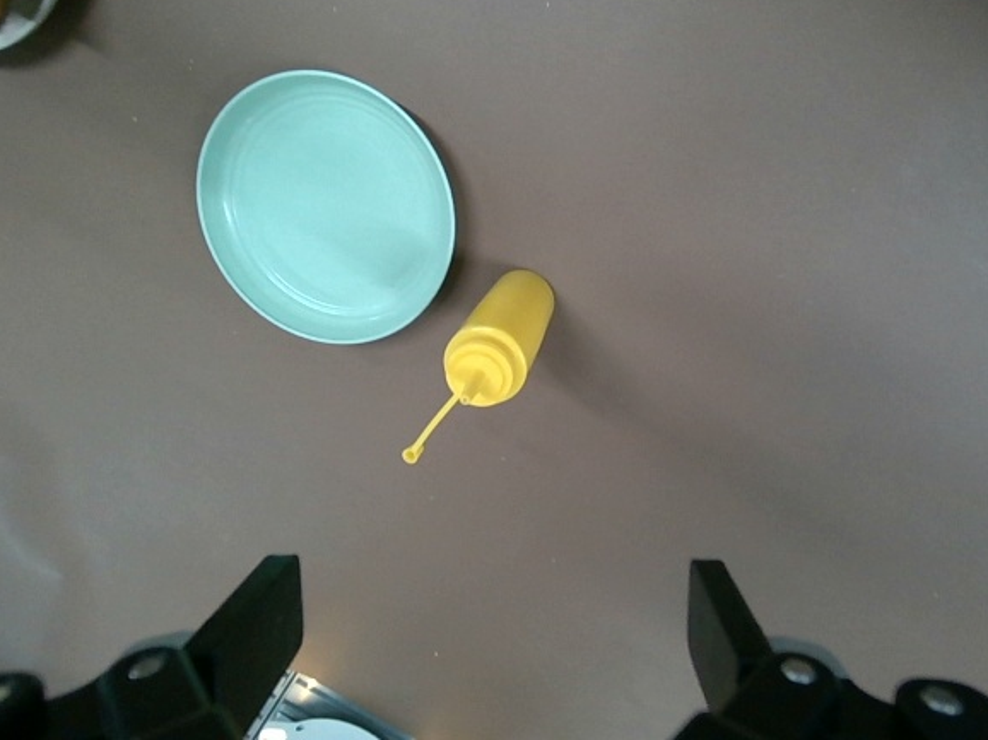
Operator: What's the minimum gripper opening that fits around the plate @ (325, 197)? A rough figure will do. Write numbers in words.
Robot: twenty centimetres
Operator: Report the depth value at the squeeze bottle @ (493, 351). A rough figure will do. Write numbers in words.
Robot: thirty-six centimetres
Operator: dist the plate @ (325, 197) to the squeeze bottle @ (493, 351)? A rough figure will do. Write numbers in words.
Robot: twenty-two centimetres
Operator: The plate @ (325, 197) is how far from the camera? A rough figure will do. Write numbers in words.
Robot: fifty centimetres
